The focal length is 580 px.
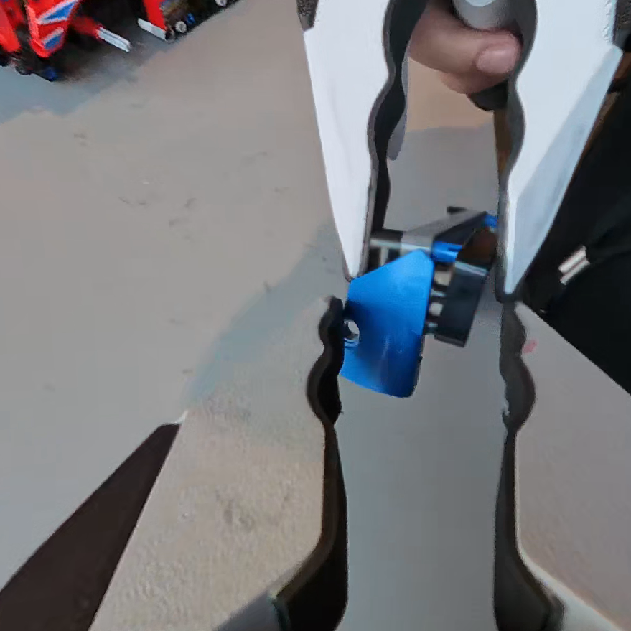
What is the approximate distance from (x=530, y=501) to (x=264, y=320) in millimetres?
179

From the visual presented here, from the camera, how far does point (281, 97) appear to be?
1.041 ft

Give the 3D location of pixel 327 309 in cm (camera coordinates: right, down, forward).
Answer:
(0.4, -0.1, 12.6)

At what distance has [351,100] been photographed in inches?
5.89

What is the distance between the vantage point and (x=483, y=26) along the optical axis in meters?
0.19

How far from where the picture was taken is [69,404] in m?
0.22

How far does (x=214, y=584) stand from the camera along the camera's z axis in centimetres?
7.0

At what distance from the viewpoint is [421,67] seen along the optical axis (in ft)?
1.10

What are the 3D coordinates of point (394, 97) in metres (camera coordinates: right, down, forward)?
(0.022, -0.055, 0.151)

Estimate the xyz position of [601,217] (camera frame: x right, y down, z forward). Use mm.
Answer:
(106, -36, 200)

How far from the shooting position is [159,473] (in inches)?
3.49

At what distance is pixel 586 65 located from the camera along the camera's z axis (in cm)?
13.1

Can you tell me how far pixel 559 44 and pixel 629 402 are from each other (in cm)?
9.0

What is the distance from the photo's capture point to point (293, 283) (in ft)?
0.83
